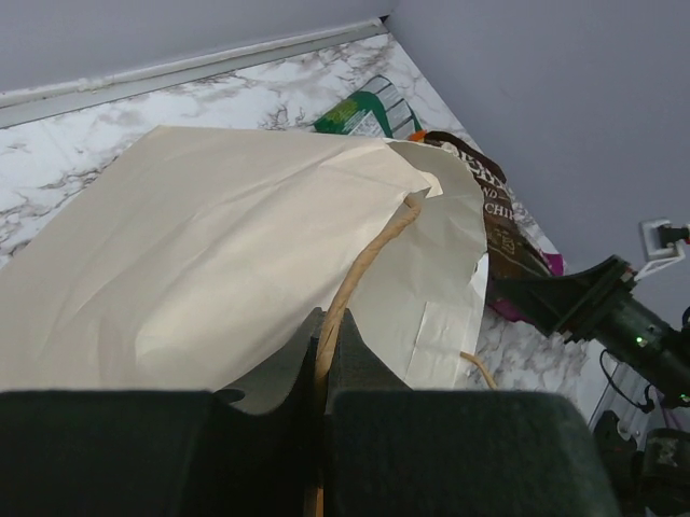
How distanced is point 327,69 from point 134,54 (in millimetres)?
276

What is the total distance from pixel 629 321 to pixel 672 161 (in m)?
0.35

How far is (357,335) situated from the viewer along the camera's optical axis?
11.3 centimetres

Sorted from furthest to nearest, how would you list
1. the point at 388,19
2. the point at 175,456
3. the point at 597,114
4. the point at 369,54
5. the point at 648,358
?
the point at 388,19
the point at 369,54
the point at 597,114
the point at 648,358
the point at 175,456

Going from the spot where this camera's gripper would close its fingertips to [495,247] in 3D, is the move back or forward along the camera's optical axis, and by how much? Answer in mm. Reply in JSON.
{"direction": "forward", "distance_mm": 359}

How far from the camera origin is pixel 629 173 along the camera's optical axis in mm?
652

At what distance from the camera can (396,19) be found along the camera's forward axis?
0.79 metres

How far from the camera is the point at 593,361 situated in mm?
678

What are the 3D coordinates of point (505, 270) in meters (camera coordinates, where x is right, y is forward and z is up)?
(0.187, 0.506, -0.008)

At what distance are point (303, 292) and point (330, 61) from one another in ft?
1.98

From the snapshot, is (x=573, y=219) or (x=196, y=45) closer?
(x=196, y=45)

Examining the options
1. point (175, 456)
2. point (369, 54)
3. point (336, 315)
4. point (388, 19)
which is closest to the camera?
point (175, 456)

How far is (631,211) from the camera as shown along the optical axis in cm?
65.8

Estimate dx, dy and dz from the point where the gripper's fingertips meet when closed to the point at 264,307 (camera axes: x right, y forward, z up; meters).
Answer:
(-0.023, 0.005, 0.003)

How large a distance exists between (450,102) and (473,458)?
32.31 inches

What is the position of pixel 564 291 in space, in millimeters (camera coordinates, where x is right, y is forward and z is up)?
(215, 419, -27)

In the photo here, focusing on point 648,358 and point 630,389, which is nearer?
point 648,358

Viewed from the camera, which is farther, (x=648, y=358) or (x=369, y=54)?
(x=369, y=54)

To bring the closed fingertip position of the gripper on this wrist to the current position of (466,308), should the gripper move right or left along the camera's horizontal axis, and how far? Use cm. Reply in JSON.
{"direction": "right", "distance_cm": 10.2}

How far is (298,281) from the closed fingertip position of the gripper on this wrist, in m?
0.02

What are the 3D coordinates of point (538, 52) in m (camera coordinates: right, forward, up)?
(0.298, 0.657, 0.333)

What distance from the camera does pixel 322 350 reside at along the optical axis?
10.3 cm

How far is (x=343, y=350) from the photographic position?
0.329ft

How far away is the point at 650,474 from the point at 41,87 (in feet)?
2.66

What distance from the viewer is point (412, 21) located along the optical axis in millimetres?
773

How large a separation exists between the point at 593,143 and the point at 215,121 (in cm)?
57.3

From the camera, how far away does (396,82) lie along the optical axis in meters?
0.72
